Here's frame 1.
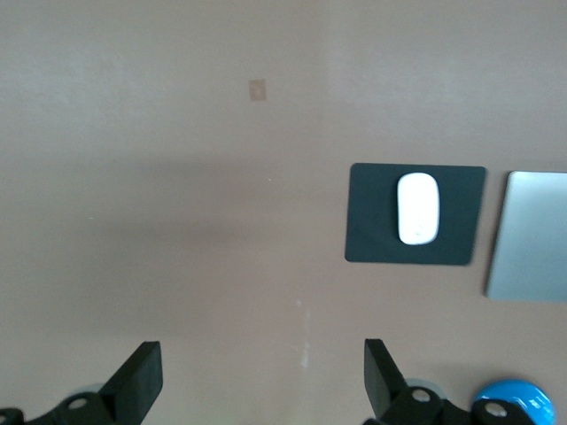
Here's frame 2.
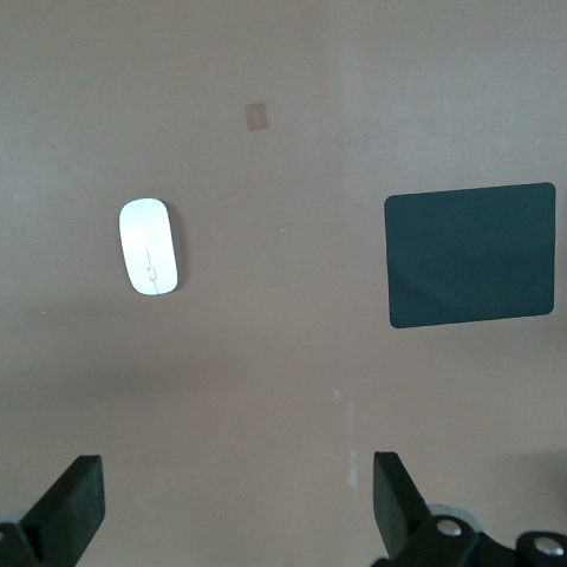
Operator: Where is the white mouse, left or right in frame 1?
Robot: Right
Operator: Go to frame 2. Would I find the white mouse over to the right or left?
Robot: Left
